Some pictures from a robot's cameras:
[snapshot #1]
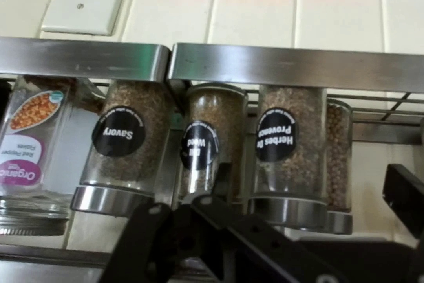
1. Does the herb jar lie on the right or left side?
left
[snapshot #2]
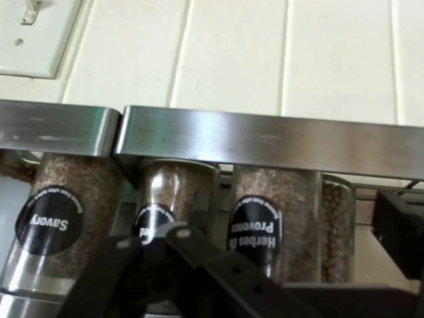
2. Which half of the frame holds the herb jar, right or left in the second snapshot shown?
right
